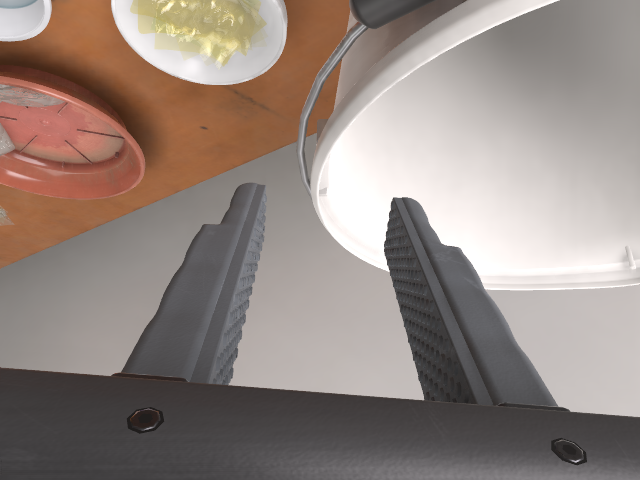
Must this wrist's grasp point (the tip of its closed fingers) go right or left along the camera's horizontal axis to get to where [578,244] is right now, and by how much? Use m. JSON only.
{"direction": "right", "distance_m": 0.185}

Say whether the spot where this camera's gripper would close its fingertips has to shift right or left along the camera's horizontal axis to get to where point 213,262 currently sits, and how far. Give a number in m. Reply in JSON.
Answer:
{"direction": "left", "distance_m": 0.031}

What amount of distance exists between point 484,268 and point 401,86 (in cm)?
15.1

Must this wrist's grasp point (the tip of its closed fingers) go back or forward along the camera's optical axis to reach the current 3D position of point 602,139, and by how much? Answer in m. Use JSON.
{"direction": "forward", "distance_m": 0.179}

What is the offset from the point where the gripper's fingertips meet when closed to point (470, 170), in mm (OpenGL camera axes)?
(115, 46, -197)

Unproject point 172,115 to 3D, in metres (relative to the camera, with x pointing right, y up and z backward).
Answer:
(-0.179, 0.151, -0.630)

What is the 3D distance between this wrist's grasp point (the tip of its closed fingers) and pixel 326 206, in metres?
0.087

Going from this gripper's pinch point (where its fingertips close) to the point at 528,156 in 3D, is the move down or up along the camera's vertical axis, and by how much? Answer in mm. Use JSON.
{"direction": "up", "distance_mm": 57}

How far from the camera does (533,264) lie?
38.2 cm

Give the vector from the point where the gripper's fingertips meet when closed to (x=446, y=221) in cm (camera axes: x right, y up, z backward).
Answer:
(9.1, 0.5, -17.8)

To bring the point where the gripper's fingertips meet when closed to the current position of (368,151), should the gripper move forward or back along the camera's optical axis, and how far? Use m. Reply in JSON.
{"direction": "forward", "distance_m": 0.141}

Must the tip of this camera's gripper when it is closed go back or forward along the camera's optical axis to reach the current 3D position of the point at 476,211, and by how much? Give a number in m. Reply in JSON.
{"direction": "forward", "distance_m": 0.187}

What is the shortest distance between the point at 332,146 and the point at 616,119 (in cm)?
27.4

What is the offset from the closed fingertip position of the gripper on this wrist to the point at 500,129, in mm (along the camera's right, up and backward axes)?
(142, 80, -209)

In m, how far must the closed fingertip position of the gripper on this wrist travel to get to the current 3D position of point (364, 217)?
0.130

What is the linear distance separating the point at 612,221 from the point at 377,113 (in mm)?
184

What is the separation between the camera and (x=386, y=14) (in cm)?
17.9

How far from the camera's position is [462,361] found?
0.356ft

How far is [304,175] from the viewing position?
284 mm

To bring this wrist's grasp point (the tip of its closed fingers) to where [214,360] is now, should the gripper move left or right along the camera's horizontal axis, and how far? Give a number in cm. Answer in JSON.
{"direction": "left", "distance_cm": 2.3}
